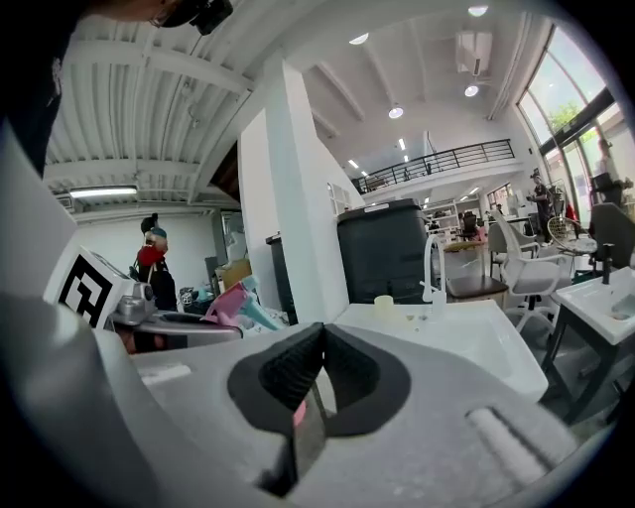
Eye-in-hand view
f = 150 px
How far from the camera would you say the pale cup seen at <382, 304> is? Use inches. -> 25.0 in.
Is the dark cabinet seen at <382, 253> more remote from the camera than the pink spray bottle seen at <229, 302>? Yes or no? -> Yes.
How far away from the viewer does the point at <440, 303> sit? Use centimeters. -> 49.4 cm.
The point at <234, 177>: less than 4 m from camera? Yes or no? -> Yes.
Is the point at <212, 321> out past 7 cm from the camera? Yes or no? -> Yes.
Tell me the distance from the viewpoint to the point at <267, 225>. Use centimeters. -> 160.1 cm.
